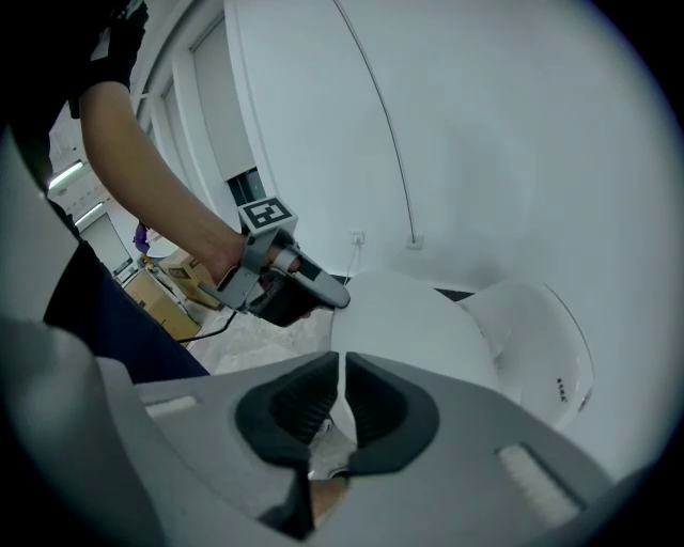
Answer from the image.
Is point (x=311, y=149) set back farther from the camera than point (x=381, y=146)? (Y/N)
Y.

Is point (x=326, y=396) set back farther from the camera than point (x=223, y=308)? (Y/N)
N.

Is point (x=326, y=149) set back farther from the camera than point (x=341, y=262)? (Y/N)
N.

